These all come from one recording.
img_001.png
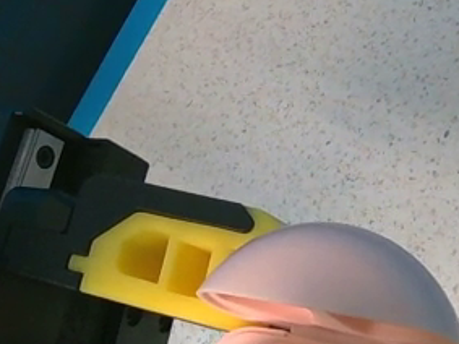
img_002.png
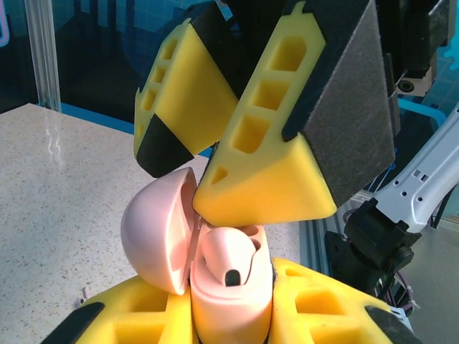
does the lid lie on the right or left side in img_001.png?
right
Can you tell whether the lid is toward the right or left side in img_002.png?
left
